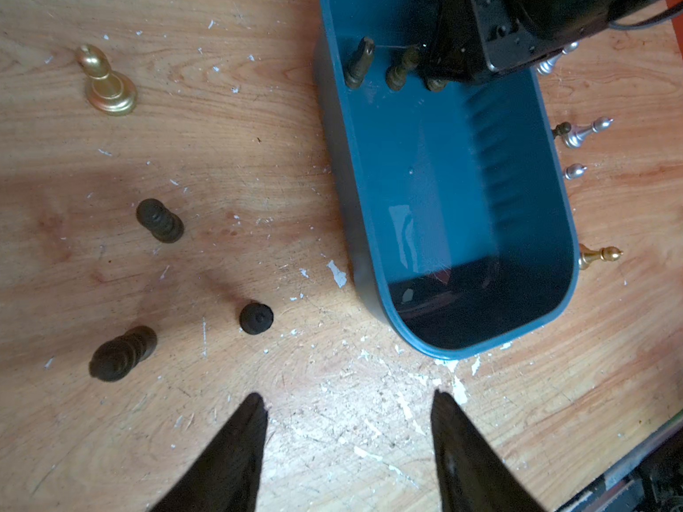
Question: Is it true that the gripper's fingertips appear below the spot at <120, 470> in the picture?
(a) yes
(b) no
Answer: b

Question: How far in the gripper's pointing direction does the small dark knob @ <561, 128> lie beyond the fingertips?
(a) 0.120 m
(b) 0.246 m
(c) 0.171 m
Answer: b

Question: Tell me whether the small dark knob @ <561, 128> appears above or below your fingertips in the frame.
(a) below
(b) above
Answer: b

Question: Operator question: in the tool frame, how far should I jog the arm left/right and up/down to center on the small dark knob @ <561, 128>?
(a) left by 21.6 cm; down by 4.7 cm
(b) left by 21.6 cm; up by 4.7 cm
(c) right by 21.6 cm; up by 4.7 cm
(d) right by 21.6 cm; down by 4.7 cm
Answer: c

